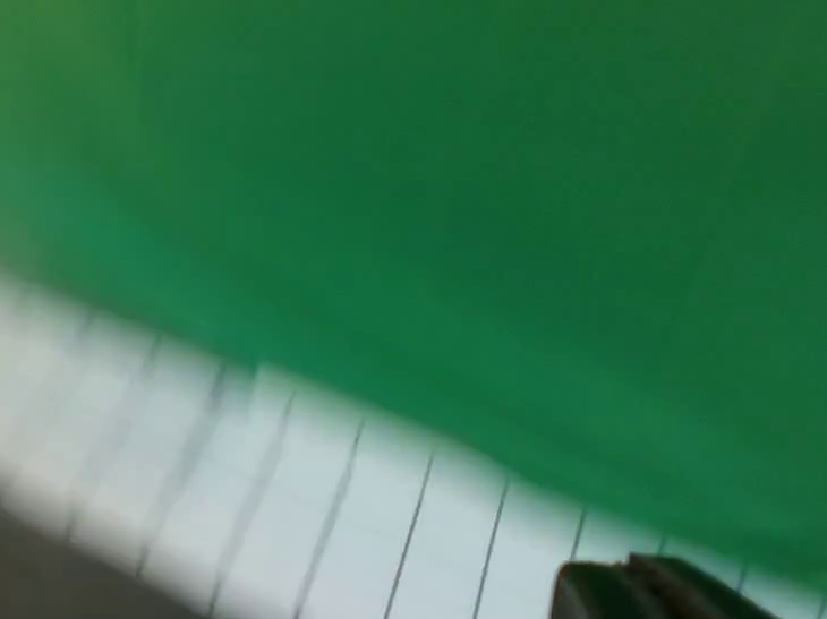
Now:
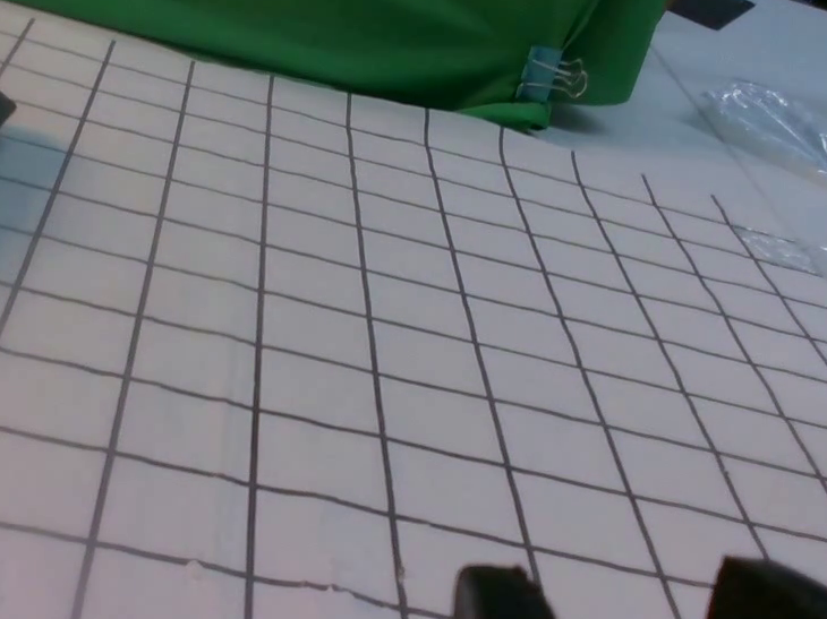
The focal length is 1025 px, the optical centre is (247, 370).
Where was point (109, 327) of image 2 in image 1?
out of view
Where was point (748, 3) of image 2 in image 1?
out of view
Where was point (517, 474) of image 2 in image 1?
out of view
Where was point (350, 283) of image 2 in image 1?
out of view
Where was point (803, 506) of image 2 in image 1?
out of view
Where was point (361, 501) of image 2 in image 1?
out of view
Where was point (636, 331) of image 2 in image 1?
out of view
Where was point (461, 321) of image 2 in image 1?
out of view
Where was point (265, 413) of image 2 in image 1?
out of view
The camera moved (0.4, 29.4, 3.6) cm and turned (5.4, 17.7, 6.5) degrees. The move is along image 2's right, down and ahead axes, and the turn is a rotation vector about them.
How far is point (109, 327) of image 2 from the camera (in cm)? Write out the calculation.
Match in image 1: out of view, so can't triangulate
Estimated depth ≈ 38.9 cm
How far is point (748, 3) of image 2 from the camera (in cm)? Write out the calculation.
Match in image 1: out of view, so can't triangulate
Estimated depth ≈ 102.8 cm
